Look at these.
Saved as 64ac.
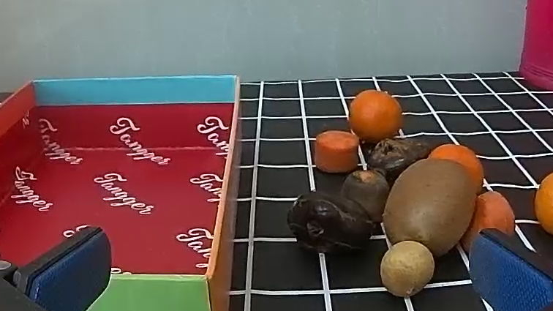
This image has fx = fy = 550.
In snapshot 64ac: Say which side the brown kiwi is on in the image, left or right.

right

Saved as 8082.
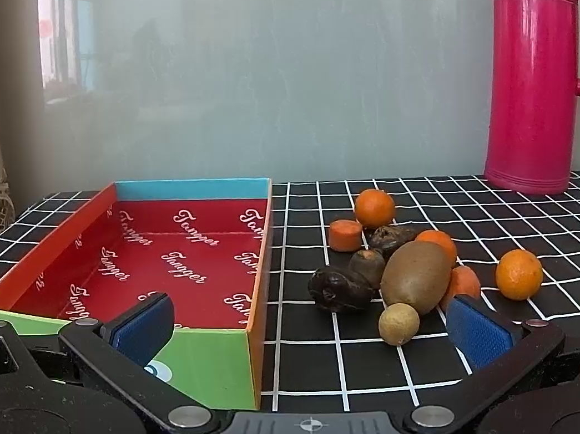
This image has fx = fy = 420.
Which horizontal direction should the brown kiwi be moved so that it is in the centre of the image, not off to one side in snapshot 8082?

left

